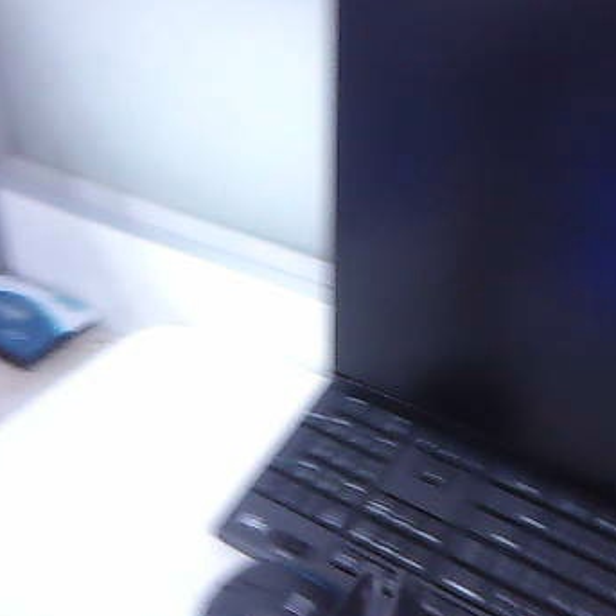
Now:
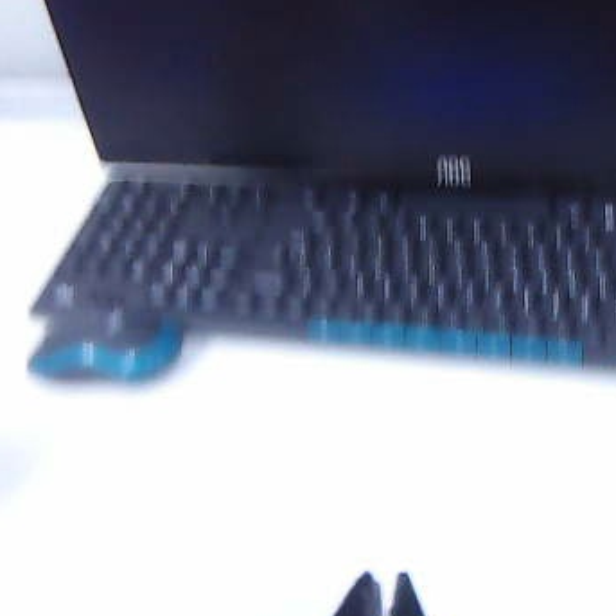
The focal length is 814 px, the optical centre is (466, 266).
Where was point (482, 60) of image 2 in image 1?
out of view
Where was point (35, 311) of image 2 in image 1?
[217, 533]
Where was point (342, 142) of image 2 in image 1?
[583, 463]
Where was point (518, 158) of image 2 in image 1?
out of view
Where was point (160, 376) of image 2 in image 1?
out of view
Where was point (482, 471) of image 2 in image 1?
out of view
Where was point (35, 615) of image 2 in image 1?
out of view
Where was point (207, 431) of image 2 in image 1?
out of view
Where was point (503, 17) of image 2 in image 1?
out of view
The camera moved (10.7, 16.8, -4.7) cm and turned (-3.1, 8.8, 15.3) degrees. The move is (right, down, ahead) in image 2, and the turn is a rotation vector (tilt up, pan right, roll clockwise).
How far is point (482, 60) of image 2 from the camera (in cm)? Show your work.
Same point in image 1: out of view, so can't triangulate
Depth by eye ~ 50.5 cm
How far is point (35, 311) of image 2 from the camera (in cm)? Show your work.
Same point in image 1: (217, 533)
Lens distortion: small
Corrected for the turn = (217, 533) rotated by (3.1, -8.8, -15.3) degrees = (159, 573)
Parallax in y = 573 - 311 = 262 px
Pixels from centre = 573 - 266 = 307 px
Depth = (focal length * move down - pixels from centre * move ahead) / parallax = (814 * 16.8 - 307 * (-4.7)) / 262 = (13675.2 - (-1442.9)) / 262 = 15118.1 / 262 = 57.7 cm
